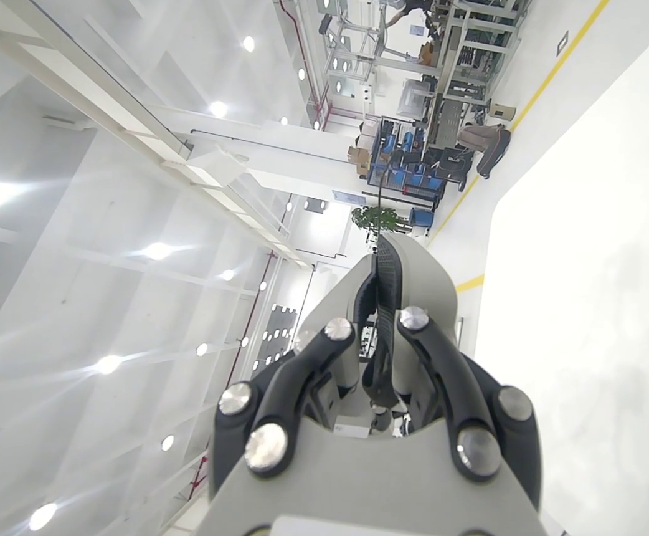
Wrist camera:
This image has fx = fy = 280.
Q: Compute the depth of point x=238, y=361 in camera coordinates. Use meters. Reply in plain English.
A: 8.13 m.
Q: Is the gap between the camera and point x=545, y=144 smaller than 1 m?
A: No.
Q: From the camera, how far is point x=255, y=488, in meters? Reply in plain English.
A: 0.06 m from the camera.
Q: So how far away from us is point x=357, y=119 in this picture, in meters? Reply in plain English.
A: It's about 6.98 m away.
Q: Give me the depth of point x=242, y=143. Use meters. Reply in plain English.
A: The depth is 5.79 m.
Q: What's the depth to point x=194, y=118, in meters? Reply in plain English.
A: It's 5.57 m away.
